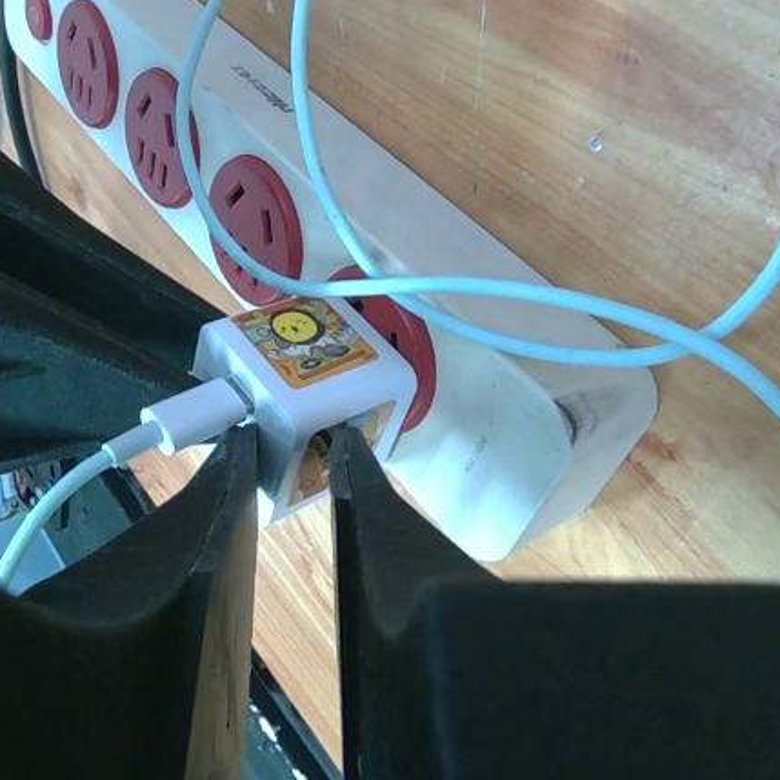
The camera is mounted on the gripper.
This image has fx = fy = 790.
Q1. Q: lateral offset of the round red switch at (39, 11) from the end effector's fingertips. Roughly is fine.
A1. left: 9 cm

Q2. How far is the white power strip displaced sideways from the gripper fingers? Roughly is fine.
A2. right: 4 cm

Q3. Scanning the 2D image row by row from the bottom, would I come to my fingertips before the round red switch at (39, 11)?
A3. yes

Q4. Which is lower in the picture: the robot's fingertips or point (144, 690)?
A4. point (144, 690)

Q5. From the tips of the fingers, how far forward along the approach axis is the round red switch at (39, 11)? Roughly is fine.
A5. 16 cm

